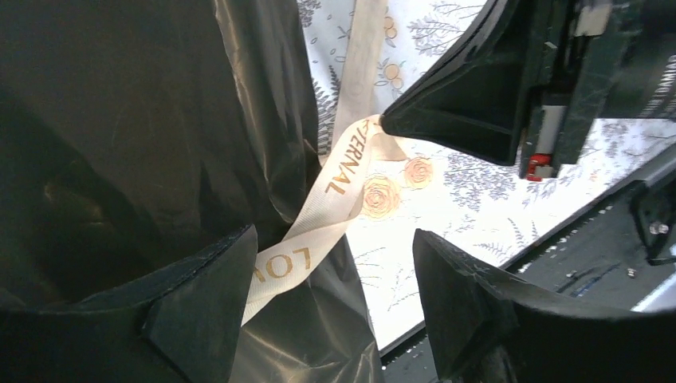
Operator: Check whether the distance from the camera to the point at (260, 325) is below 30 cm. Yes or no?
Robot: Yes
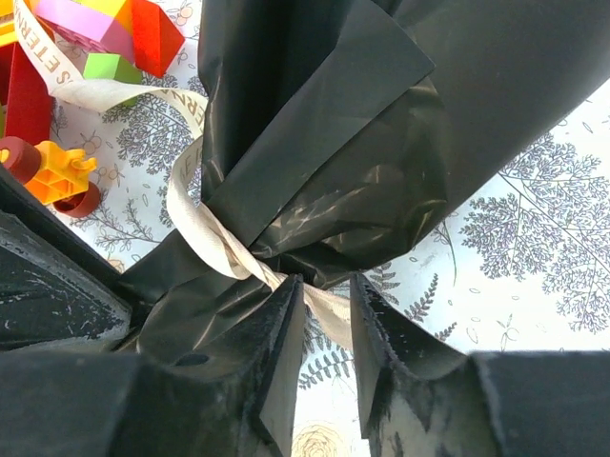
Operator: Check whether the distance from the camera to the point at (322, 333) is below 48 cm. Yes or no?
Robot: Yes
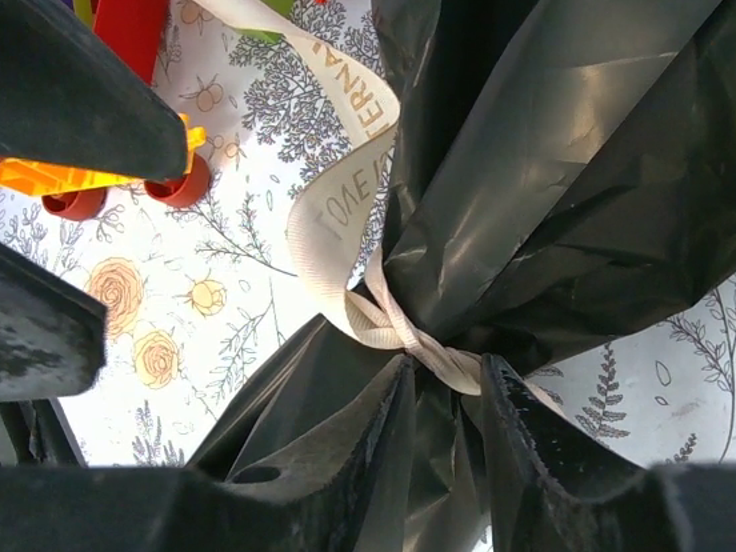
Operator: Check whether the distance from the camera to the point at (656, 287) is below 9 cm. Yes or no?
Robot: No
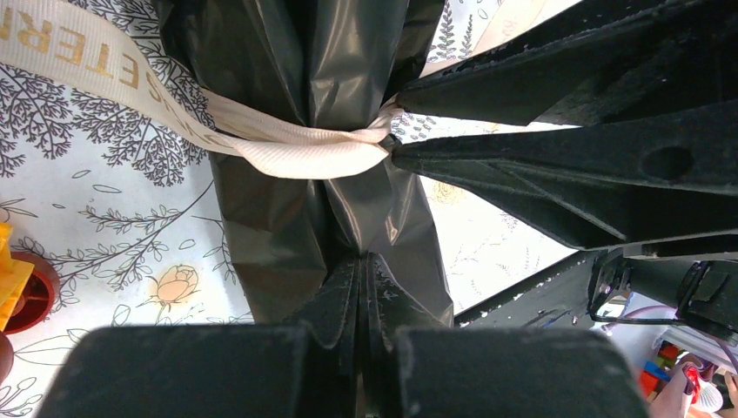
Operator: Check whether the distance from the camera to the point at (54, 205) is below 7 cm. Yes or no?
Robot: No
